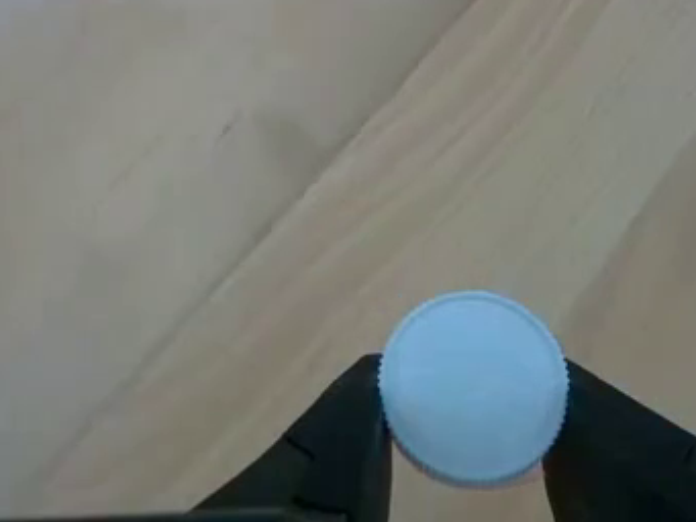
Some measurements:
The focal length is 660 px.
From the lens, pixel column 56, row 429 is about nine inches away.
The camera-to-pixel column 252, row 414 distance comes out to seven inches.
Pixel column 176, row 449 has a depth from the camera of seven inches.
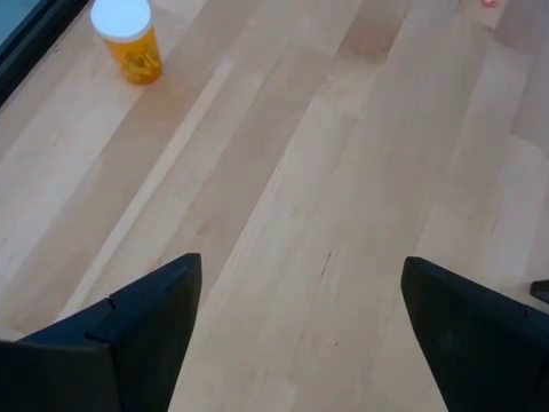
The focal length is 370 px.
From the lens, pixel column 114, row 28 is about eleven inches away.
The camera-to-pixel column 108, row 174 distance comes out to twelve inches.
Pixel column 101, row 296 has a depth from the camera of eleven inches.
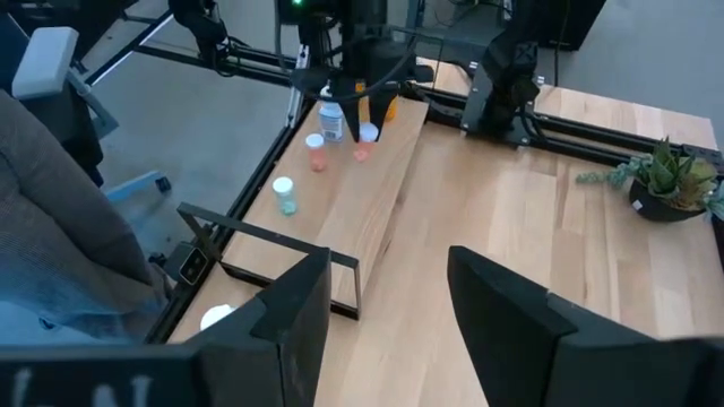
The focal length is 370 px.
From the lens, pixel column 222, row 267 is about twenty inches away.
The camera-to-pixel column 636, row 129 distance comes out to twenty-eight inches.
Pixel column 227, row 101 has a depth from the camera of eighty inches.
